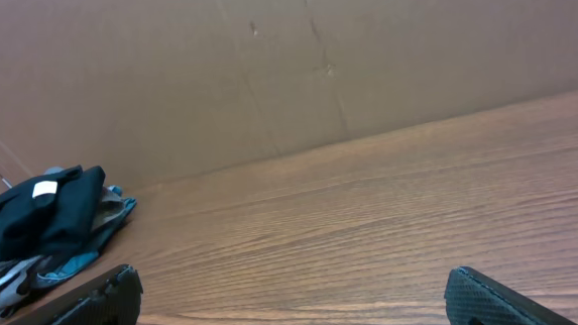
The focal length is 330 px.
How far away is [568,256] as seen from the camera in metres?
0.272

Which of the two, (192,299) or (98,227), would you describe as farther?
(98,227)

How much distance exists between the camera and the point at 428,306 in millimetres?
276

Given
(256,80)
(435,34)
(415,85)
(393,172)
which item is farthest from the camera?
(256,80)

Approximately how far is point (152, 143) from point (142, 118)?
6.1cm

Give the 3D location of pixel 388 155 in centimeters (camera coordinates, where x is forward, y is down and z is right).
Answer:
(53.1, -1.1, 16.3)

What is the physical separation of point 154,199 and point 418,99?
571mm

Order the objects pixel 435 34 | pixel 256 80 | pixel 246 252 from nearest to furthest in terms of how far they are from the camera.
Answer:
pixel 246 252
pixel 435 34
pixel 256 80

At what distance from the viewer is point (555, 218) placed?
310mm

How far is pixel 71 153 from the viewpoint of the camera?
0.789 m

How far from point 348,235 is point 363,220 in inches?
1.22

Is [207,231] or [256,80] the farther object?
[256,80]

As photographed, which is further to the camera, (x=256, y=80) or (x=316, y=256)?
(x=256, y=80)

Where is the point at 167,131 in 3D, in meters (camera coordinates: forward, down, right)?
(0.707, -0.066, -0.260)

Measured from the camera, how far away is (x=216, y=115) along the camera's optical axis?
2.190 feet

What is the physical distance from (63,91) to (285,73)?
48.7 centimetres

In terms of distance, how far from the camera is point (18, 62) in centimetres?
67.8

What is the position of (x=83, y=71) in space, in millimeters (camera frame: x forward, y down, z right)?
(664, -185, -417)

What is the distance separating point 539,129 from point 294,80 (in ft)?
1.275

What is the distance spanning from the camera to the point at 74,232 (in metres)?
0.501

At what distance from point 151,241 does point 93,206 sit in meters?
0.119

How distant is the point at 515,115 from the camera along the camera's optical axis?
0.503 m

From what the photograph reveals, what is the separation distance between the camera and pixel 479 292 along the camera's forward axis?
78 millimetres
